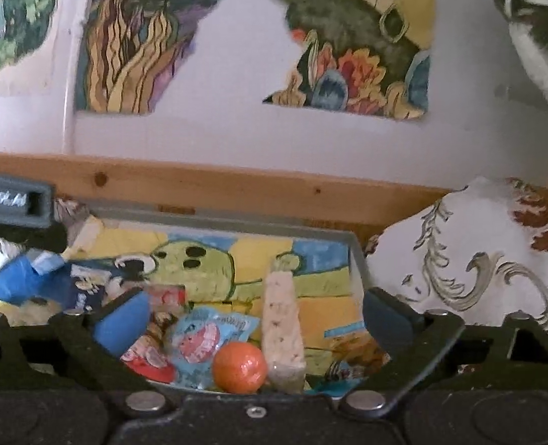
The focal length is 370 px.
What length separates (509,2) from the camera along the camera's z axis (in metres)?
0.317

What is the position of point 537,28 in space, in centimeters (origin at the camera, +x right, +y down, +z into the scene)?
(30.5, -21.3, 30.7)

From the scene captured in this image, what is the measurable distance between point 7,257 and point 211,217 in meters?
0.254

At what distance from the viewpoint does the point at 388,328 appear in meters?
0.114

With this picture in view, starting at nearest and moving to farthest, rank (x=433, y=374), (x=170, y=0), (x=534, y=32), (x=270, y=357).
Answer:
(x=433, y=374)
(x=270, y=357)
(x=534, y=32)
(x=170, y=0)

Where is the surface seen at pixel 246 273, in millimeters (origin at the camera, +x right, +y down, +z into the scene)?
(-30, 56, 409)

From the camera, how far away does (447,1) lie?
0.461 m

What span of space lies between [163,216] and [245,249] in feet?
0.374

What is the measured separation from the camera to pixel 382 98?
0.503m

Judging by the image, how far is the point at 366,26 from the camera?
0.475 metres

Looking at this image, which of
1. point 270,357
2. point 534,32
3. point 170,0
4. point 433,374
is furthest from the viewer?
point 170,0

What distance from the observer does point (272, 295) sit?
0.320 metres

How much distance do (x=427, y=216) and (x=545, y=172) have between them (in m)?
0.345

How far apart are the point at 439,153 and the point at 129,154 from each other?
46.1 centimetres

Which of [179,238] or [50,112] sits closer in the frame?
[179,238]

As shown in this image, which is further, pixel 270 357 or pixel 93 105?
pixel 93 105

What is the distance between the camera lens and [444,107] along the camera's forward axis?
50.3 centimetres

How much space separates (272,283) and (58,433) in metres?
0.295

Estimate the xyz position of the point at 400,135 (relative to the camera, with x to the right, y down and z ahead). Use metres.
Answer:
(0.184, -0.124, 0.514)

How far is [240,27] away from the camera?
1.567 ft

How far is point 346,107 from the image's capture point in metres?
0.506

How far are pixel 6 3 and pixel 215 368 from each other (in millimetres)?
677

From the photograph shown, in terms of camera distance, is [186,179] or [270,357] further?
[186,179]
